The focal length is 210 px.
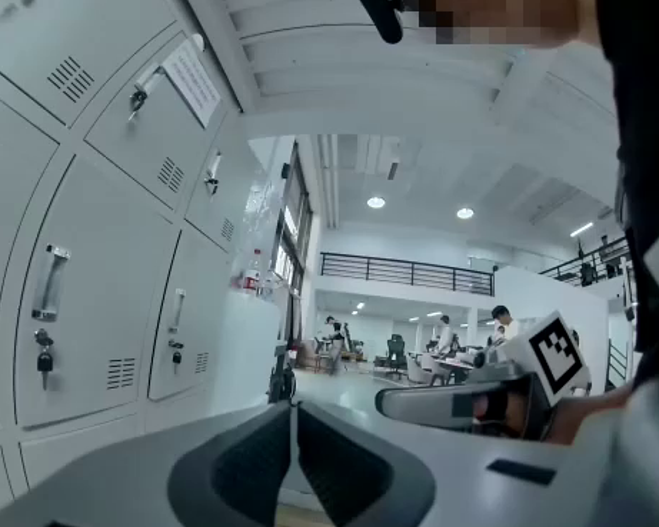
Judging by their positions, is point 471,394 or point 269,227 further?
point 269,227

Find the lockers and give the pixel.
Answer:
(46, 300)

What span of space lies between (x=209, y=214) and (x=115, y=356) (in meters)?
0.452

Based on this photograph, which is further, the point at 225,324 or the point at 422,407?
the point at 225,324

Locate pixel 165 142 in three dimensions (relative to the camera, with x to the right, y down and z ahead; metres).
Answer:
(-0.352, -0.290, 0.375)

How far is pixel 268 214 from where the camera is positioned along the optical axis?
3.732ft

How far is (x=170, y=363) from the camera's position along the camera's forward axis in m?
0.401

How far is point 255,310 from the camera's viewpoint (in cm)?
81.2

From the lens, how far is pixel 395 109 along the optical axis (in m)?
1.439

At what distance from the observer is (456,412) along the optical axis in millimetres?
138

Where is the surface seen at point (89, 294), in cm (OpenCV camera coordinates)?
(-38.4, 3.8, 21.8)

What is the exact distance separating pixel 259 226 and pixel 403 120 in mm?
1355

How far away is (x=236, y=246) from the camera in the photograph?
2.483 ft

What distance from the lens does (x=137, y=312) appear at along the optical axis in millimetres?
322

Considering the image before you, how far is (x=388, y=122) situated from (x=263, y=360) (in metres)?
1.814

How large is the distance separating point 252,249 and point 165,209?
1.824ft

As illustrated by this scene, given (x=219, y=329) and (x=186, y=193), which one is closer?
(x=186, y=193)

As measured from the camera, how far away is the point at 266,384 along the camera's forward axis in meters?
1.005
